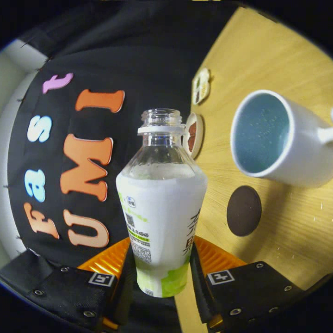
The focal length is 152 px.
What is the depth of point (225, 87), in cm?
36.0
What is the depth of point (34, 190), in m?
0.69
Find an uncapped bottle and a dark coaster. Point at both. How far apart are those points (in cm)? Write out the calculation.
Uncapped bottle: pixel (161, 208), depth ≈ 8.0 cm
Dark coaster: pixel (244, 211), depth ≈ 20.6 cm
Offset in the image plane ≈ 13.8 cm
Depth offset = 20.6 − 8.0 = 12.6 cm
Straight-line distance = √(offset in the image plane² + depth offset²) = √(13.8² + 12.6²) = 18.7 cm
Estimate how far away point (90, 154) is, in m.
0.66
